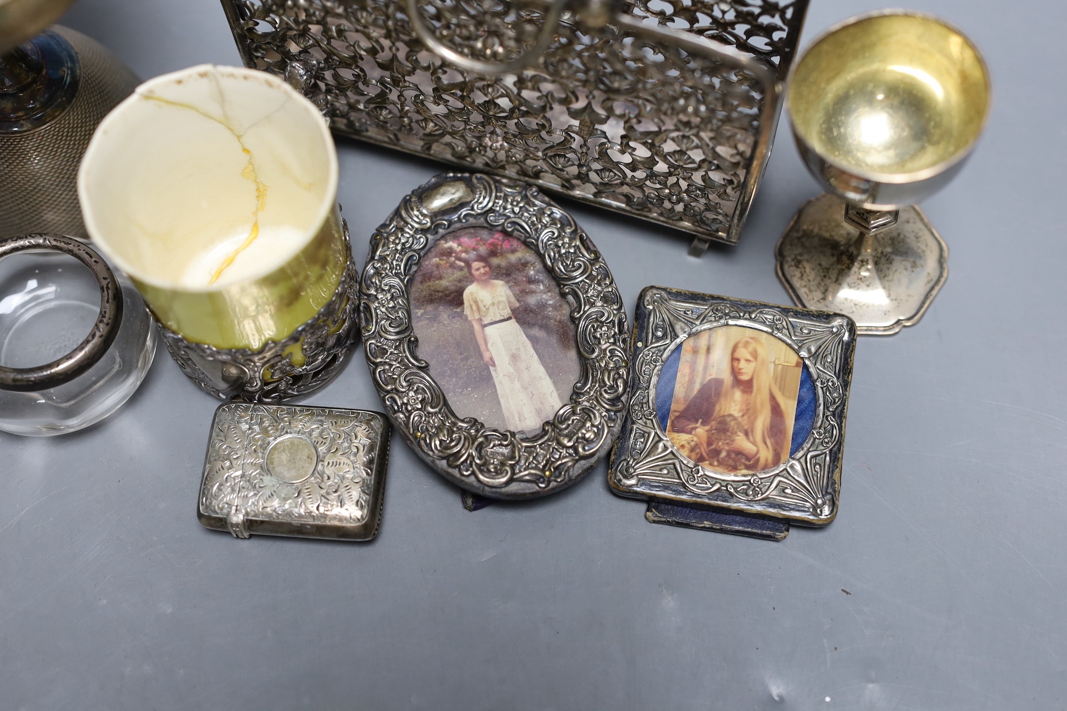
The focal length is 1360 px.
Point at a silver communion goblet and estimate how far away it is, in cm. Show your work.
Location: (878, 164)
Edge pixels: (859, 331), (904, 11)
Apparent span = sqrt((904 - 859)^2 + (331 - 11)^2) = 323 px
Actual span ≈ 8.5 cm
Distance from the camera = focal length * actual span / apparent span = 1360 * 8.5 / 323 = 35.8 cm
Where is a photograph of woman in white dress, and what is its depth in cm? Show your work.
Location: (493, 330)
Edge pixels: (450, 233), (538, 430)
Apparent span = sqrt((538 - 450)^2 + (430 - 233)^2) = 216 px
Actual span ≈ 5.7 cm
Distance from the camera = focal length * actual span / apparent span = 1360 * 5.7 / 216 = 35.9 cm
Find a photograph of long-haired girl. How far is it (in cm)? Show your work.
Location: (735, 400)
Edge pixels: (727, 472), (743, 327)
Apparent span = sqrt((743 - 727)^2 + (472 - 327)^2) = 146 px
Actual span ≈ 3.9 cm
Distance from the camera = focal length * actual span / apparent span = 1360 * 3.9 / 146 = 36.3 cm
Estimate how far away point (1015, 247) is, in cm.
39.4
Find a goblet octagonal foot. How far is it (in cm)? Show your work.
Location: (862, 265)
Edge pixels: (777, 249), (943, 283)
Apparent span = sqrt((943 - 777)^2 + (283 - 249)^2) = 169 px
Actual span ≈ 4.8 cm
Distance from the camera = focal length * actual span / apparent span = 1360 * 4.8 / 169 = 38.6 cm
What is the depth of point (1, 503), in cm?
36.6
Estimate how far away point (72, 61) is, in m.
0.37
